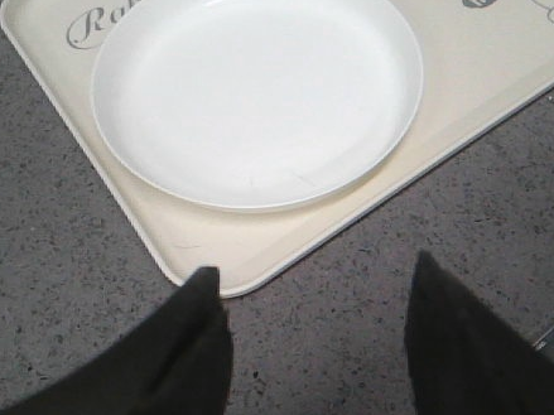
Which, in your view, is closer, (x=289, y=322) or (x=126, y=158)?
(x=289, y=322)

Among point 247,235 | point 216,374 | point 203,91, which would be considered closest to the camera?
point 216,374

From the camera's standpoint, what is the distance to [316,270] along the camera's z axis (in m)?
0.303

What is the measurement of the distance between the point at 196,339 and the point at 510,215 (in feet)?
0.815

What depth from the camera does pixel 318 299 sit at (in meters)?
0.295

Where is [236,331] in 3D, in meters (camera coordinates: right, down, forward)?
(-0.018, 0.056, 0.290)

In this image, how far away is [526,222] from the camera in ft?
1.006

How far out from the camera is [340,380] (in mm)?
276

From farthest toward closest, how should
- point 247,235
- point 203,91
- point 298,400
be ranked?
point 203,91, point 247,235, point 298,400

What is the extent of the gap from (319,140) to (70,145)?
0.456 ft

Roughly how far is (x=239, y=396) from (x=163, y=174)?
0.395 feet

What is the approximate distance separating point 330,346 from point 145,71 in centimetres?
19.7

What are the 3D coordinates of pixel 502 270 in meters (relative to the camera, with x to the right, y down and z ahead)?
(0.109, 0.031, 0.295)

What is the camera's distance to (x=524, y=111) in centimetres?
34.1

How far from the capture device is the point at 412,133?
0.337 m

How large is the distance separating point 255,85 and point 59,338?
169 millimetres

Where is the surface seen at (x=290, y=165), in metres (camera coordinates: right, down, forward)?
(0.007, -0.022, 0.331)

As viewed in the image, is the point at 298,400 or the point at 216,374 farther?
the point at 298,400

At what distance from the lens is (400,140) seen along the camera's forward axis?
32.0 cm

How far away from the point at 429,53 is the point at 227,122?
13.0cm

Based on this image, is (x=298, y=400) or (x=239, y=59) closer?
(x=298, y=400)

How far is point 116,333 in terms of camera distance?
29.7cm

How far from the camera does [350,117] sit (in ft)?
1.126
